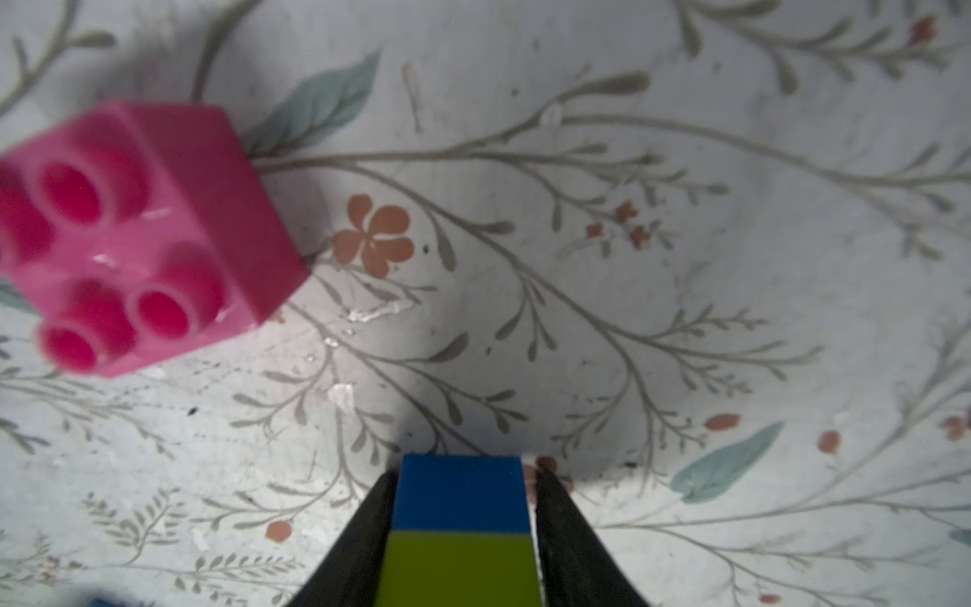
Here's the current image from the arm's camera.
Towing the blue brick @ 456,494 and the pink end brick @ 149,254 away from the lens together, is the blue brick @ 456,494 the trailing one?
No
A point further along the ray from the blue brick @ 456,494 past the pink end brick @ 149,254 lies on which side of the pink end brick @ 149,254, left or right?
Left
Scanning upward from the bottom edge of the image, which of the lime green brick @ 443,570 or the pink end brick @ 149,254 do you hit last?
The pink end brick
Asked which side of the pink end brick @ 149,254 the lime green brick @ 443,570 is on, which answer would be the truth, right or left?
Right
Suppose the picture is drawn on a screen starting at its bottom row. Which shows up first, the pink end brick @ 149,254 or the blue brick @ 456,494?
The blue brick
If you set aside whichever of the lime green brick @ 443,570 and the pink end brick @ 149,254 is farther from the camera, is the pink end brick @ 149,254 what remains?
Yes
